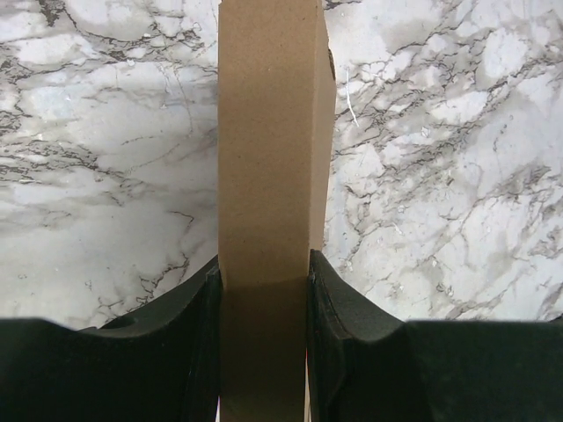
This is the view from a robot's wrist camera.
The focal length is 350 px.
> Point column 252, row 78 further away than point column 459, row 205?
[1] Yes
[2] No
[2]
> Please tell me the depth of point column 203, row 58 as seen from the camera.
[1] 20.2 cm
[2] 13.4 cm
[1]
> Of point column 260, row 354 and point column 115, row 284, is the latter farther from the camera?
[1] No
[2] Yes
[2]
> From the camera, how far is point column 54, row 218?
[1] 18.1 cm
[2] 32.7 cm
[1]
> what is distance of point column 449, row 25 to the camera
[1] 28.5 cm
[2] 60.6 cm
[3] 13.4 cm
[1]
